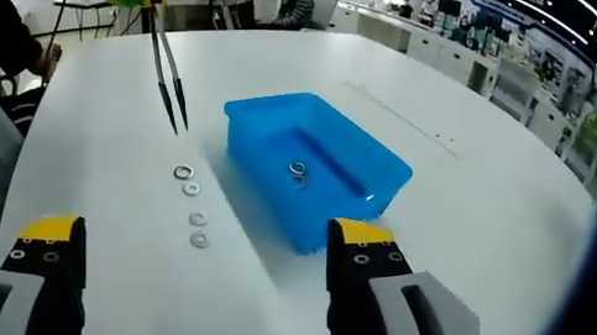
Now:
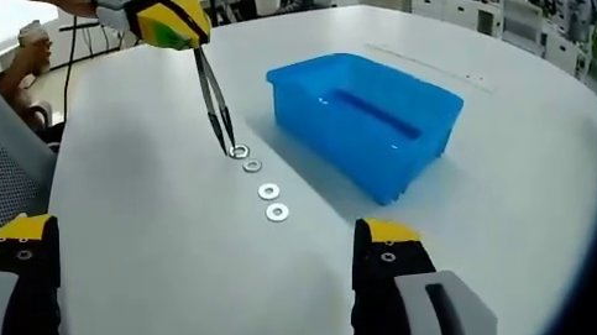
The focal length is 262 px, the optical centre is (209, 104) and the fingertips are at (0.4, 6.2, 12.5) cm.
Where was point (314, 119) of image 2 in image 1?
[260, 158]
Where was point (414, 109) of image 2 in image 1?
[364, 166]
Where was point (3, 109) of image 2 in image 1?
out of view
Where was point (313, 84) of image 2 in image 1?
[269, 121]
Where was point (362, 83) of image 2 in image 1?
[320, 127]
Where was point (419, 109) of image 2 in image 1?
[368, 168]
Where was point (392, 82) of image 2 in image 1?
[348, 133]
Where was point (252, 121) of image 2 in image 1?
[205, 143]
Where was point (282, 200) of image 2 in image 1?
[208, 229]
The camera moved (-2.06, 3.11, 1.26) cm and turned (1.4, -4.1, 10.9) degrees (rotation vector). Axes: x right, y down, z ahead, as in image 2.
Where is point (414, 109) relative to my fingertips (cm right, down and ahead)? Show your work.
In image 1: (364, 166)
Lens distortion: too large to triangulate
Depth ≈ 19.9 cm
Right of the camera ≈ 20.2 cm
Down from the camera ≈ 0.5 cm
From the fingertips = (right, down, depth) - fingertips = (20.2, 0.5, 19.9) - (0.4, 6.2, 12.5) = (19.8, -5.7, 7.4) cm
If I closed now, would that point be between the fingertips? no
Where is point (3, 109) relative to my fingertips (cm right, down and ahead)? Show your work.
In image 1: out of view, so can't triangulate
Depth ≈ 22.6 cm
Right of the camera ≈ -23.1 cm
Down from the camera ≈ 0.6 cm
From the fingertips = (right, down, depth) - fingertips = (-23.1, 0.6, 22.6) - (0.4, 6.2, 12.5) = (-23.5, -5.6, 10.1) cm
If I closed now, would that point be between the fingertips? no
